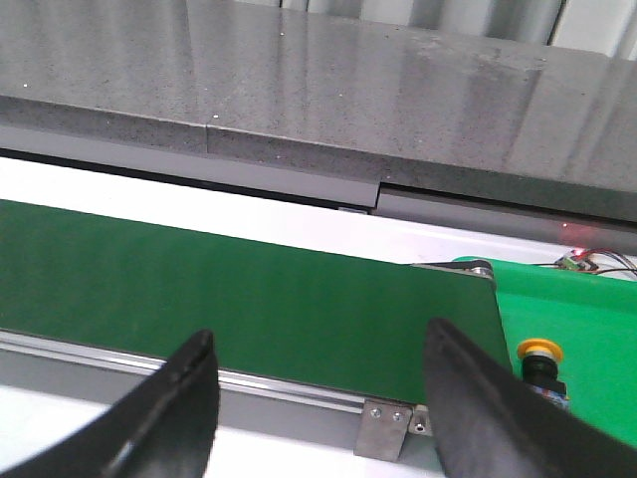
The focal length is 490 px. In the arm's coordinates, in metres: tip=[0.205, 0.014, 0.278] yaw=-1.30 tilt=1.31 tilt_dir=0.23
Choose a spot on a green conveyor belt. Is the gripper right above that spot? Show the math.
Green conveyor belt: at (334, 321)
Where the gripper would land: below the image
Error right in the image ≈ 0.035 m
Error up in the image ≈ 0.202 m
Image right, in the arm's axes = (cos(yaw), sin(yaw)) = (cos(-1.30), sin(-1.30)) = (0.267, -0.964)
Image up, in the arm's axes = (-sin(yaw), cos(yaw)) = (0.964, 0.267)
Move = error right × image right + error up × image up = 0.035 × (0.267, -0.964) + 0.202 × (0.964, 0.267) = (0.204, 0.020) m
New position = tip + move = (0.205, 0.014) + (0.204, 0.020) = (0.409, 0.034) m
Length of the move = √(0.204² + 0.020²) = 0.205 m
Lined up (within 0.02 m)? 0.205 ≥ 0.02, so no
